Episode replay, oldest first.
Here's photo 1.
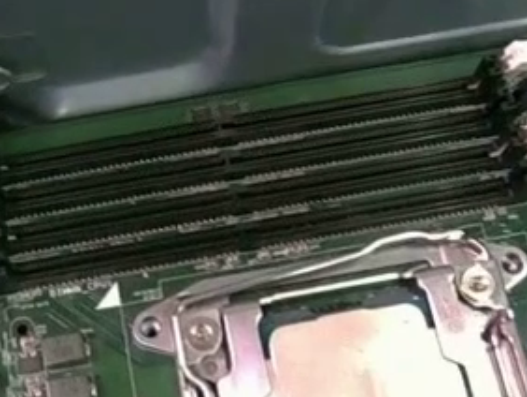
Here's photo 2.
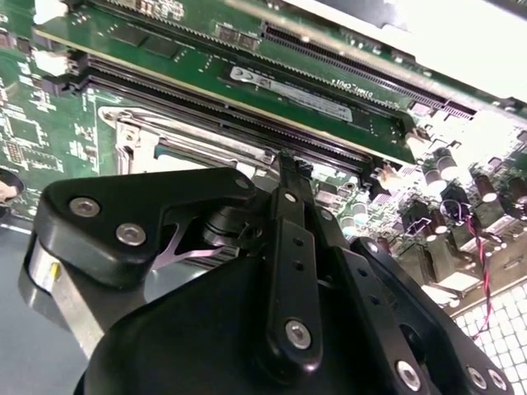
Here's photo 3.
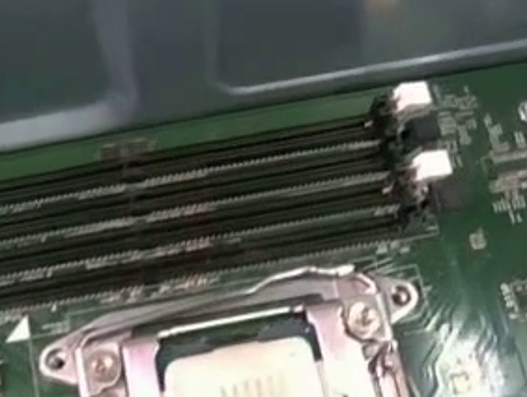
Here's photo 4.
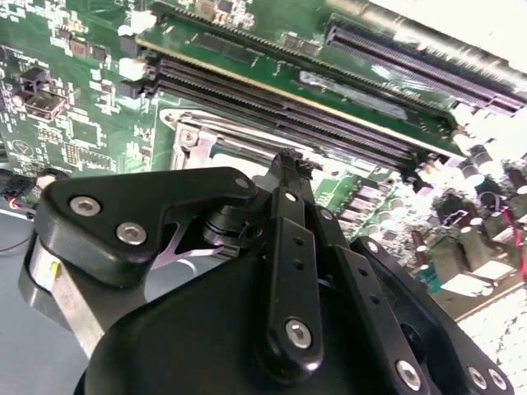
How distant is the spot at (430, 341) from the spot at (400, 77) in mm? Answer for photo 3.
78 mm

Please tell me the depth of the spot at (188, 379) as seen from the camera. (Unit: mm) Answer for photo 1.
175 mm

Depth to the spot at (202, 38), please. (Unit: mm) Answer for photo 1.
193 mm

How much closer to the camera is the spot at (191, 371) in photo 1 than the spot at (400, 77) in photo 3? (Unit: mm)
54 mm

